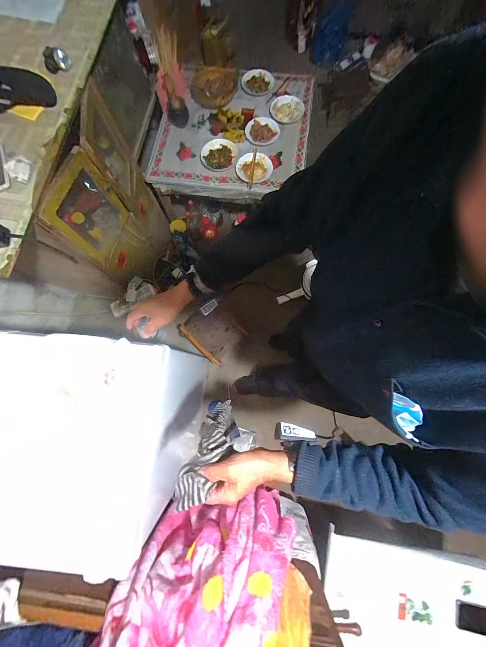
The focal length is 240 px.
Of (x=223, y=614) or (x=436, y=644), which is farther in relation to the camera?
(x=436, y=644)

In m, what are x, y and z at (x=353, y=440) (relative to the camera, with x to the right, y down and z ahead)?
(0.576, 0.612, 1.229)

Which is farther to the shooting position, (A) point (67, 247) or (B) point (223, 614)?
(A) point (67, 247)

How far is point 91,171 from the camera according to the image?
809mm

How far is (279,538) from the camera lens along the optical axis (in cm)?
66.1

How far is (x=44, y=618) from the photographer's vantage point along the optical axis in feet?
1.843

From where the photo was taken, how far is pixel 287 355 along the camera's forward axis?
1.408 m

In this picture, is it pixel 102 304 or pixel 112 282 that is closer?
pixel 112 282

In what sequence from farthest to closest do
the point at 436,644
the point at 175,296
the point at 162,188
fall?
the point at 162,188 > the point at 436,644 > the point at 175,296

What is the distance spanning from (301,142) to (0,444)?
1745 mm

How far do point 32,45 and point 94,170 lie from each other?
1.190 ft

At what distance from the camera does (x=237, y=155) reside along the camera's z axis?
1166mm

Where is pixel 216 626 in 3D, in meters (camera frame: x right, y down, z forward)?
(-0.057, 0.637, 0.495)

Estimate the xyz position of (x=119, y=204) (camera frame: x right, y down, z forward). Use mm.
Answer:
(-519, -505, 993)

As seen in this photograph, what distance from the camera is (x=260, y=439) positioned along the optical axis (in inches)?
51.53

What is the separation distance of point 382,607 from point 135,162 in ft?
6.614

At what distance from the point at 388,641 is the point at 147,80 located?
252.1 centimetres

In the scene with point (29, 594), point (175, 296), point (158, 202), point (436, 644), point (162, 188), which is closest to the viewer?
point (175, 296)

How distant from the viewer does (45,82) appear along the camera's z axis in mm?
724

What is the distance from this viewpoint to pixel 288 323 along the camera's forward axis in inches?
56.16

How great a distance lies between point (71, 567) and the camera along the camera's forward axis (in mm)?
546

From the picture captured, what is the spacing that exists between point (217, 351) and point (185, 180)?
866 millimetres

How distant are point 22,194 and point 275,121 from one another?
120.2cm
